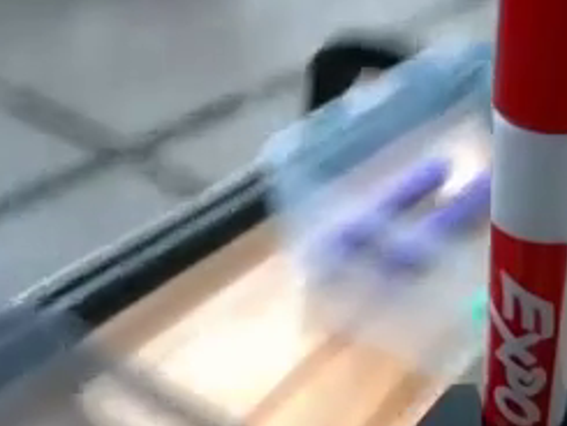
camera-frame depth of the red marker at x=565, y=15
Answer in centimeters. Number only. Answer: 5.7
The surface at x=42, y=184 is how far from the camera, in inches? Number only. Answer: 87.4
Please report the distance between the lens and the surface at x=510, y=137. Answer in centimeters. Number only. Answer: 6.5
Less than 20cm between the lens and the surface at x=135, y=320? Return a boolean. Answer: false
